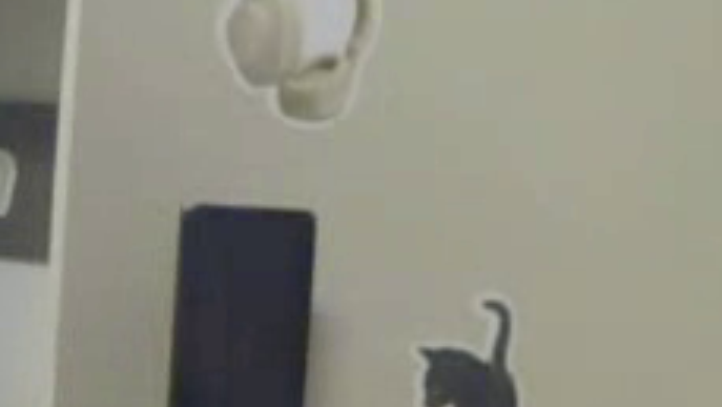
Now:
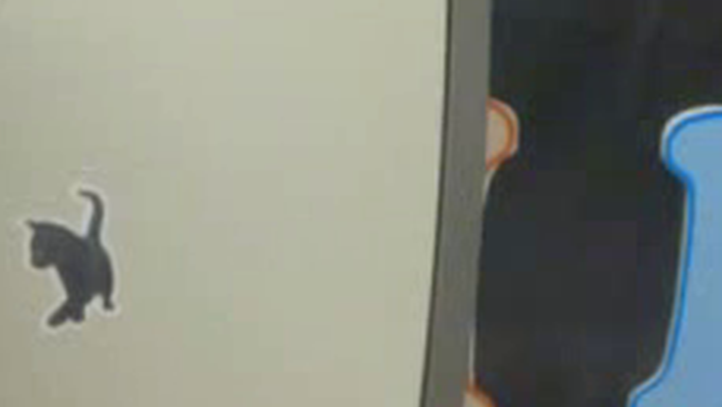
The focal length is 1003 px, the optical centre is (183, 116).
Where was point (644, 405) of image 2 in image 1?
out of view
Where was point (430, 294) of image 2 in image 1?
out of view
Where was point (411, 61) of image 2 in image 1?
out of view
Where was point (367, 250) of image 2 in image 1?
out of view
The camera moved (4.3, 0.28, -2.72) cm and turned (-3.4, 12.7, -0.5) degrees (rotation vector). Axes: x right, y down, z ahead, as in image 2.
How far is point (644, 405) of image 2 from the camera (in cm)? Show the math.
Same point in image 1: out of view, so can't triangulate
Estimated depth: about 72.8 cm
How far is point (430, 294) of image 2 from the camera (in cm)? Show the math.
Same point in image 1: out of view, so can't triangulate
Estimated depth: about 33.9 cm
